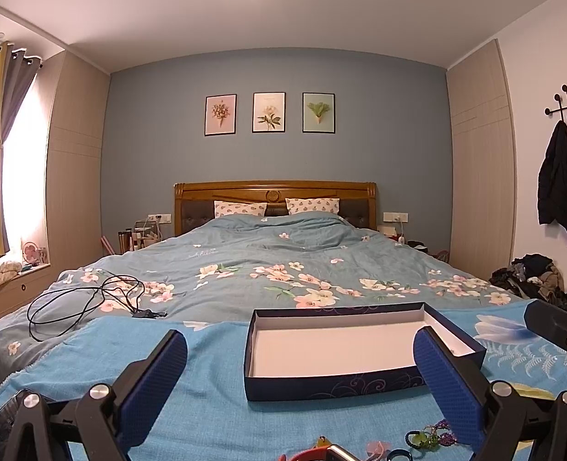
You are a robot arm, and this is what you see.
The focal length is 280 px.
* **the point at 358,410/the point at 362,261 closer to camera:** point at 358,410
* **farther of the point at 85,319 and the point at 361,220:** point at 361,220
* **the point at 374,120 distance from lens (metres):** 2.4
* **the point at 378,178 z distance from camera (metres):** 2.5
